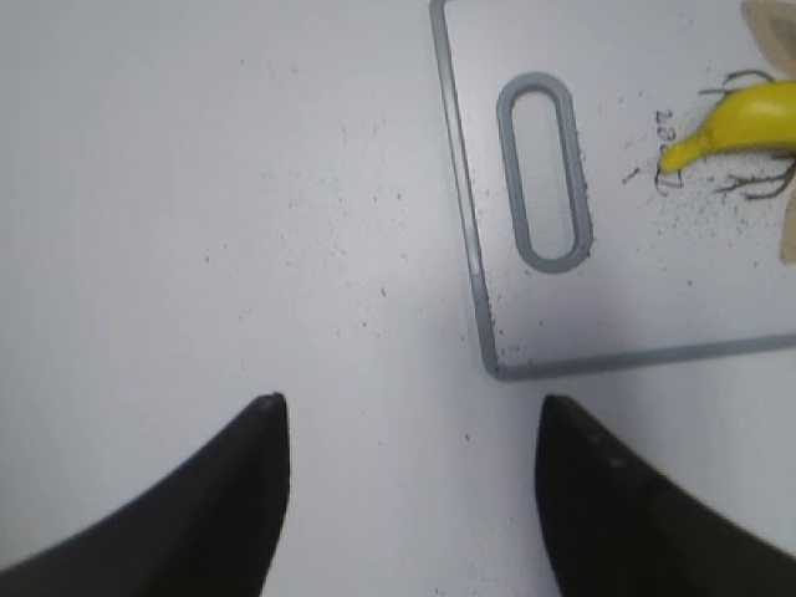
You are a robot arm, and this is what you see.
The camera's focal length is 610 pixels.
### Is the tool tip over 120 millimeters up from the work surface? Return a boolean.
True.

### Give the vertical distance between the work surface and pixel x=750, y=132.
Its height is 26 millimeters.

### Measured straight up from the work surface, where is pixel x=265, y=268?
It's 0 millimeters up.

